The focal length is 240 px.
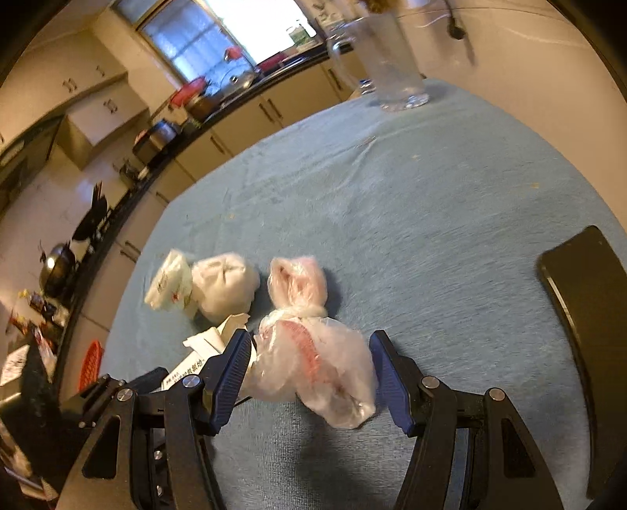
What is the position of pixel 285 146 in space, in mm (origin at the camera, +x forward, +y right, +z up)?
(358, -39, 204)

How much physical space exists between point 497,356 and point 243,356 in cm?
12.9

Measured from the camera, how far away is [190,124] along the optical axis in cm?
116.5

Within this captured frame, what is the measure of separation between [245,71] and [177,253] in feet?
6.091

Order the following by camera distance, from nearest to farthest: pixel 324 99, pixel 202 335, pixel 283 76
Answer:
pixel 202 335, pixel 283 76, pixel 324 99

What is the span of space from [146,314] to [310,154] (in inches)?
12.73

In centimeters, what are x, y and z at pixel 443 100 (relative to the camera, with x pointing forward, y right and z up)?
(24.3, 19.6, 24.8)

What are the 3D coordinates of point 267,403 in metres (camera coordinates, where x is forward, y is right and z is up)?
(0.139, -0.027, -0.086)

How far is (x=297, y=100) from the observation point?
1060 millimetres

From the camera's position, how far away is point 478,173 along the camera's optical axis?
0.155 meters

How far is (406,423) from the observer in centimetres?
6.3

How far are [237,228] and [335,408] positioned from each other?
0.231 metres

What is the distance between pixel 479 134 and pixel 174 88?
2145 mm

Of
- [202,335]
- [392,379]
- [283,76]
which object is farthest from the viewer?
[283,76]

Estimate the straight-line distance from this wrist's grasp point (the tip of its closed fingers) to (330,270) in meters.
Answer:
0.061

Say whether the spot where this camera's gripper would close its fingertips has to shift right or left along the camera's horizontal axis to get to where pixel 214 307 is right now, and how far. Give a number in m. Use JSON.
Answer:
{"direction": "left", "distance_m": 0.071}

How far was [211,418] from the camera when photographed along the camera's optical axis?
0.205ft

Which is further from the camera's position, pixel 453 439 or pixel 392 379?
pixel 392 379

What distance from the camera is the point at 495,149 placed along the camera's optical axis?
0.158 meters

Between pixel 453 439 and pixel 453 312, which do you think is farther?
pixel 453 312

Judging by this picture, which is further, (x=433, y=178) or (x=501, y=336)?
(x=433, y=178)

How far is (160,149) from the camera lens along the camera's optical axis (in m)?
1.210

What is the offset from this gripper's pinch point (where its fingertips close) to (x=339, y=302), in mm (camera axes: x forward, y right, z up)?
(28, 19, 16)

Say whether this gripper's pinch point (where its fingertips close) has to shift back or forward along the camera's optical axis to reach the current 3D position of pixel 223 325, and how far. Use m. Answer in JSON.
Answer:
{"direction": "forward", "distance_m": 0.034}

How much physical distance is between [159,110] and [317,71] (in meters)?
1.435

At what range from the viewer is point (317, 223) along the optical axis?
0.211 m

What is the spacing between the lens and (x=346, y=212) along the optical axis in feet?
0.660
